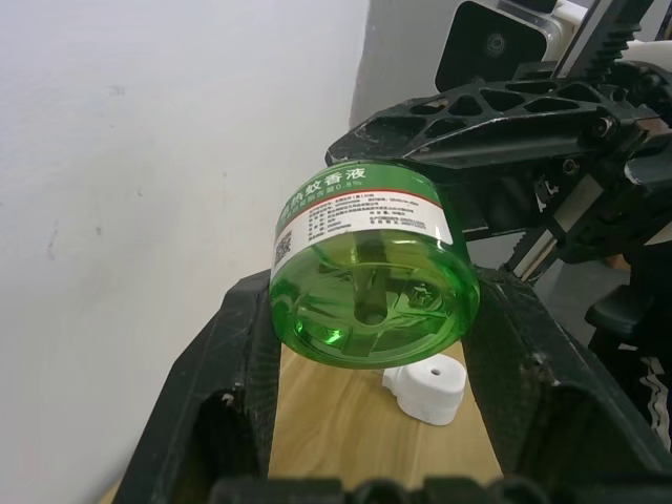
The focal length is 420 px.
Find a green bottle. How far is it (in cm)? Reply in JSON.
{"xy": [374, 284], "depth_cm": 7.6}
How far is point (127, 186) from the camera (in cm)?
24.6
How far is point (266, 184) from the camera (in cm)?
42.9
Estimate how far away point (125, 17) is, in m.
0.22
